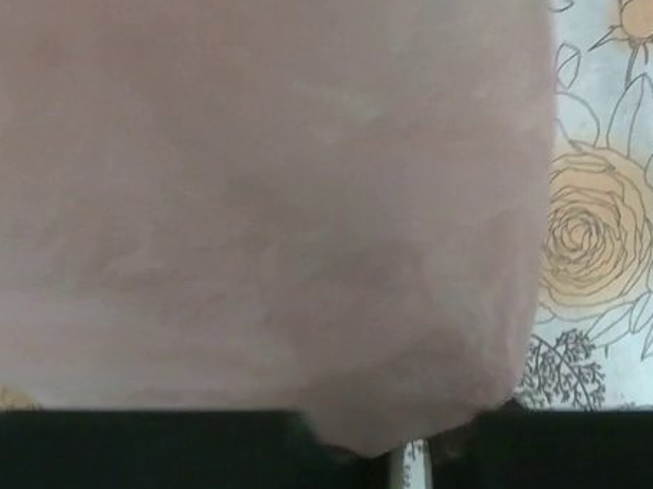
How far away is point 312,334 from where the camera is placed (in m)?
0.155

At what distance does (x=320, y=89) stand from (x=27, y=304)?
8.7cm

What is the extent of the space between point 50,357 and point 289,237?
66 millimetres

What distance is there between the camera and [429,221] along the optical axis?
0.145 meters

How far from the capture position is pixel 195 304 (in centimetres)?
15.6

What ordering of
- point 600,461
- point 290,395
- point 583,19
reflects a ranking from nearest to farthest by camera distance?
point 600,461, point 583,19, point 290,395

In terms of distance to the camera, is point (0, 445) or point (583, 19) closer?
point (0, 445)

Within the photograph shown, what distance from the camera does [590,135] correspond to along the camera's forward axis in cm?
13.8

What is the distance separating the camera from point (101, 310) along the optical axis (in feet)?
0.518

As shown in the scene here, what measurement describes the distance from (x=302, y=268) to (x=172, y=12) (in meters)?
0.065

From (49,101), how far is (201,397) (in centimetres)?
7.9

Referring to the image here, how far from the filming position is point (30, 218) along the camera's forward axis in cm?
15.6

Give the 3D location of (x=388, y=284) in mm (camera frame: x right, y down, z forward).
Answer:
(15, 10, 150)

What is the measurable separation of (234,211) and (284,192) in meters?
0.013

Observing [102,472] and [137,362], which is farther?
[137,362]

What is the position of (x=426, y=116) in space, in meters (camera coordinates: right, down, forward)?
(0.024, -0.030, 0.141)

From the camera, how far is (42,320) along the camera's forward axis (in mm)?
160

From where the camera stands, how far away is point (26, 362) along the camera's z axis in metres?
0.165

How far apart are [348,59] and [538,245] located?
63 millimetres

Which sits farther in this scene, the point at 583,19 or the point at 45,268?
the point at 45,268

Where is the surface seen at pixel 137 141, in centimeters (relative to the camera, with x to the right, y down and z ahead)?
(-4.3, -2.4, 15.0)

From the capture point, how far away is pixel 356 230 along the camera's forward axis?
148 millimetres

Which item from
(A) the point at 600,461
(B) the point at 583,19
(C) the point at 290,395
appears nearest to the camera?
(A) the point at 600,461
